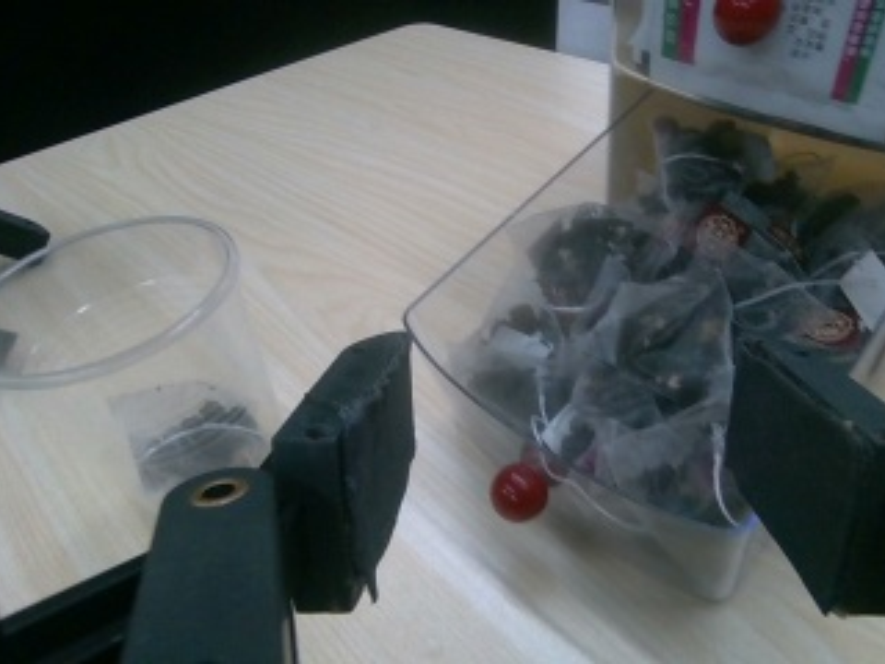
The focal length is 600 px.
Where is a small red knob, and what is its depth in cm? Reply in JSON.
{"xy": [518, 491], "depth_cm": 17.4}
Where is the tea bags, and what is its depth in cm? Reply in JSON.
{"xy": [637, 355], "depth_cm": 18.3}
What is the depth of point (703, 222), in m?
0.213
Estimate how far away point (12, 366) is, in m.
0.158
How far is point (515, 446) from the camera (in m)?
0.177
